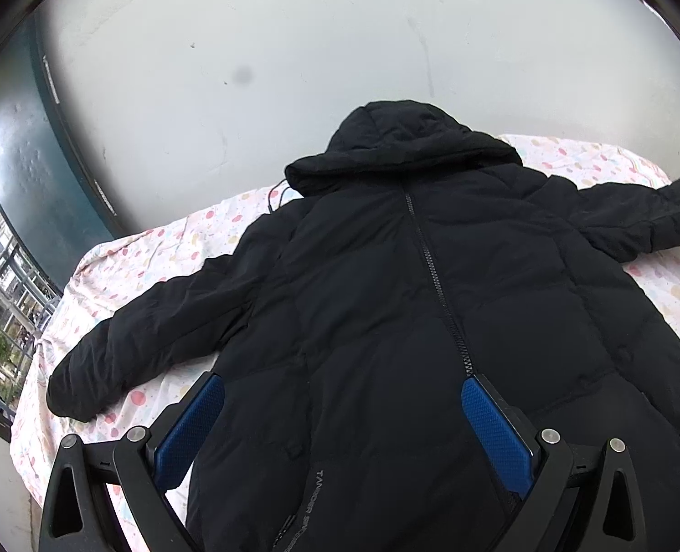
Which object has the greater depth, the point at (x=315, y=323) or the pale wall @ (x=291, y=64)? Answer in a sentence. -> The pale wall @ (x=291, y=64) is the farther one.
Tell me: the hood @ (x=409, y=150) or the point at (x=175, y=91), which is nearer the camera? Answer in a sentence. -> Pretty sure it's the hood @ (x=409, y=150).
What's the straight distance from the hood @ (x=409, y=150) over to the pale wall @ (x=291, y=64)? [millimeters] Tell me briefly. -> 347 mm
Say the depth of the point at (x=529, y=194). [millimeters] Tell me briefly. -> Approximately 290 mm.
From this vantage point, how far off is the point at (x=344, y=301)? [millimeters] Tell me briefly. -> Looks like 261 mm.
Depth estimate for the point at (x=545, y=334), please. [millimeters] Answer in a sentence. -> I'd say 180 mm.
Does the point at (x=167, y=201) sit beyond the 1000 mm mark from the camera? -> no
